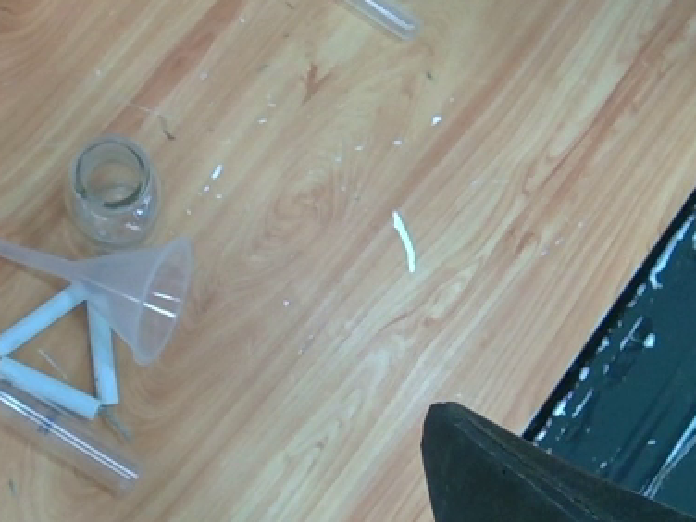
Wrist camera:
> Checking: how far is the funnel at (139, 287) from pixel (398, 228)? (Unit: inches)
My estimate is 5.7 inches.
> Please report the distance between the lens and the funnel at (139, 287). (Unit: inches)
The depth is 14.8 inches.
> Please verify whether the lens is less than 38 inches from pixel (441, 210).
Yes.
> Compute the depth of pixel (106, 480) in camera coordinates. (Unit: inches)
Roughly 14.8 inches.
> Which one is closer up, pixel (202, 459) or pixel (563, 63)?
Pixel (202, 459), by the look of it.
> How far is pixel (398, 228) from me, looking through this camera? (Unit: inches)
About 17.4 inches.
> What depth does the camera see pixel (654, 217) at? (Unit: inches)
Pixel (654, 217) sits about 19.0 inches away.
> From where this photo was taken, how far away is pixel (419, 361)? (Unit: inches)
Close to 17.0 inches.
